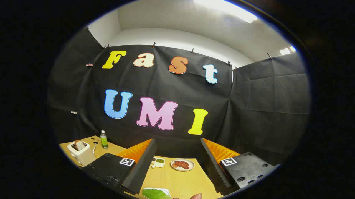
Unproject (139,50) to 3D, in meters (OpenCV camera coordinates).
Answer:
(-0.508, -0.757, 0.869)

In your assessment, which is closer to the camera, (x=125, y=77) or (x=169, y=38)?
(x=125, y=77)

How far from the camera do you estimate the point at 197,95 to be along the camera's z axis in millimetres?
905

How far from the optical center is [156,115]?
802 mm

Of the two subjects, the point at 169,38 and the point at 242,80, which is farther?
the point at 169,38

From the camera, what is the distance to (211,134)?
0.88m

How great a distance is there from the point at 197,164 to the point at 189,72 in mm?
1043

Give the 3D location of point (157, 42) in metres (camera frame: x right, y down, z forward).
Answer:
(-0.331, -1.026, 1.010)

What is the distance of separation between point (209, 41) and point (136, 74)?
54.79 inches

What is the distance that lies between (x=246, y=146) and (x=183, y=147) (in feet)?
2.03

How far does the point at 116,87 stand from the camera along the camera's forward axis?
0.77 metres

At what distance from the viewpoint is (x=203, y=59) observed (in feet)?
3.22

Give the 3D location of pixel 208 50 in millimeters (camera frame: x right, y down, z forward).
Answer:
(432, -936, 1123)

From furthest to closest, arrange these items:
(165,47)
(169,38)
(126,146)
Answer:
(169,38)
(165,47)
(126,146)

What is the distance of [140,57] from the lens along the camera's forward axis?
857mm

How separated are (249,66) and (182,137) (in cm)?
114.2

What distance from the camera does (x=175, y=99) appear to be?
2.823 ft

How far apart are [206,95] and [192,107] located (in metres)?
0.21

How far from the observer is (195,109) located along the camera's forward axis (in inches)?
34.62

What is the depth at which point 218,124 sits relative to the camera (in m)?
0.91

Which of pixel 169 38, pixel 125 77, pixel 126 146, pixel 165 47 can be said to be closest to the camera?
pixel 126 146

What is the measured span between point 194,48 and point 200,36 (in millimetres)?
488

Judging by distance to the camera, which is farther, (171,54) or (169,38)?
(169,38)
